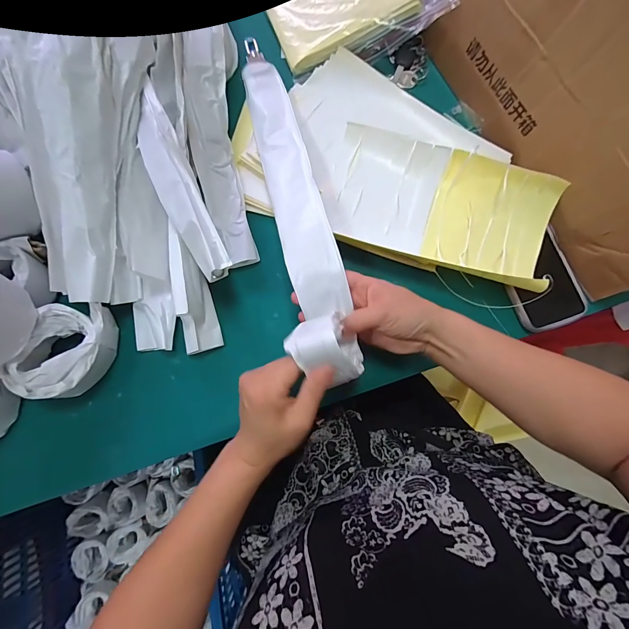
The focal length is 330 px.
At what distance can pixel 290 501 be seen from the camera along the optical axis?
16.56 inches

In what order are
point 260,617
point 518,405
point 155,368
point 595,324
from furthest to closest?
point 595,324 → point 155,368 → point 518,405 → point 260,617

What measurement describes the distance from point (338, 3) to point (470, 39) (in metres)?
0.187

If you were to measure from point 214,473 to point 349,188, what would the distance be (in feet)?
1.167

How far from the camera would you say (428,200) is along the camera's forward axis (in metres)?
0.420

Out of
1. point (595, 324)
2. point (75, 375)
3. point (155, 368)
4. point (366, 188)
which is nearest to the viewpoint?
point (75, 375)

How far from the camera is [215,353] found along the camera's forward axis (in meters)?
0.391

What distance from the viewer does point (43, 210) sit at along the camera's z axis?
1.088 ft

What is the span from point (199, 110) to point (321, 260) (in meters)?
0.257

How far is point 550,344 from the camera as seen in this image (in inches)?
36.43

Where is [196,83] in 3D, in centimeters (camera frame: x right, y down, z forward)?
(-14.7, -28.7, 41.4)

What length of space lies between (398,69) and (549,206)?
287 mm

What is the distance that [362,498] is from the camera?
27.5cm

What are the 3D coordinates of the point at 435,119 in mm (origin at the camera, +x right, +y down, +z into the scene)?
(156, -252, 431)

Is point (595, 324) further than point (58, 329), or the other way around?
point (595, 324)

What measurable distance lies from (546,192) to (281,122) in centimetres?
33.7

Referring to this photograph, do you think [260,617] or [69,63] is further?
[69,63]

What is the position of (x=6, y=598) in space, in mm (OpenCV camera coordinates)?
(-655, 604, 708)

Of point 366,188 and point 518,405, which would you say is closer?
point 518,405

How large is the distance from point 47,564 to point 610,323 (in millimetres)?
1529

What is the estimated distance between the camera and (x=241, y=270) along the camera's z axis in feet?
1.321

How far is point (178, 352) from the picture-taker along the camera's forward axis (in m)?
0.387

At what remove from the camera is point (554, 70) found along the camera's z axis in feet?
1.204
